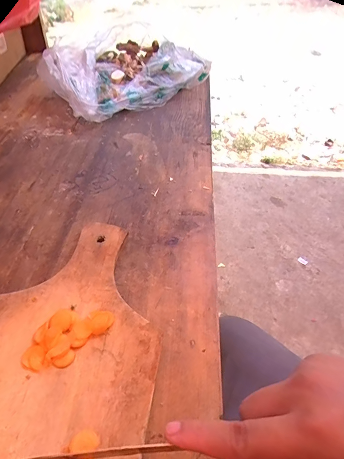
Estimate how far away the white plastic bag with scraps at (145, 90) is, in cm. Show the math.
Edges: (48, 87), (191, 49)
Real size: about 28.4 cm
Size in the image = sqrt((191 - 48)^2 + (87 - 49)^2) = 148 px
Focal length: about 300 px
Depth = focal length * real size / size in the image = 300 * 28.4 / 148 = 57.6 cm
